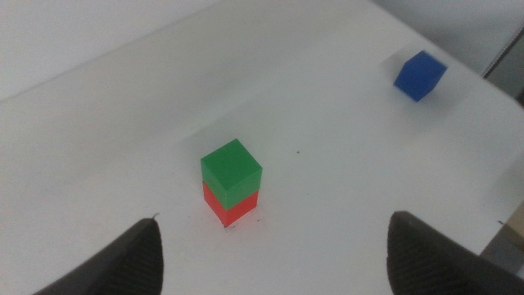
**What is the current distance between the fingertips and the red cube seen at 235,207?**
33.1 cm

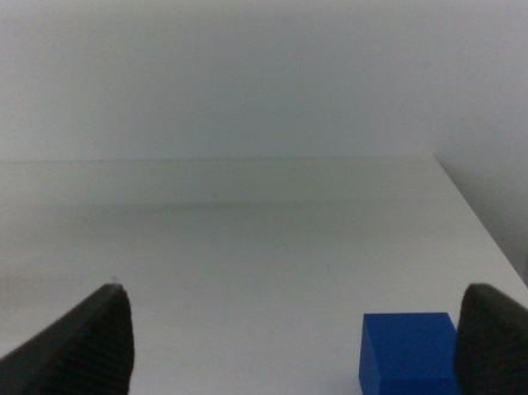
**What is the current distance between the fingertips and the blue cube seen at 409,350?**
18.5 cm

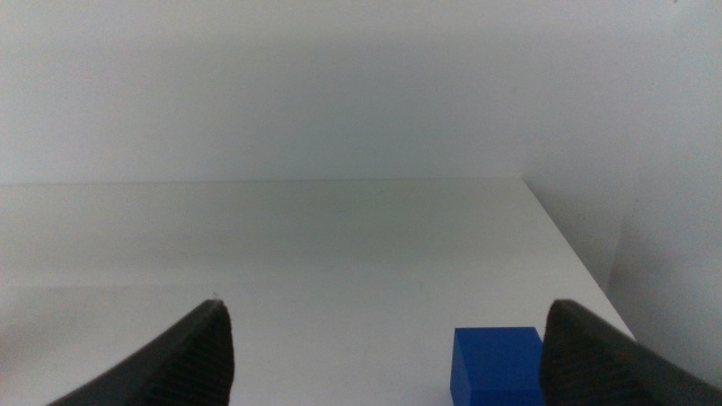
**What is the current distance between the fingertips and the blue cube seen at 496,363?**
18.6 cm

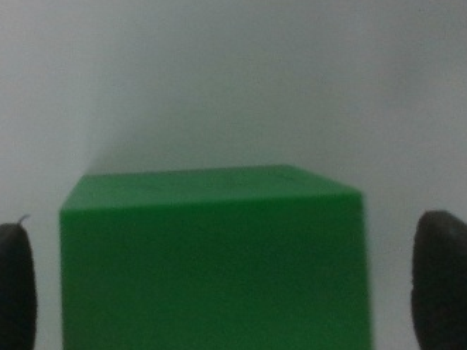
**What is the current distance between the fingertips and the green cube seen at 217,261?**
0.8 cm

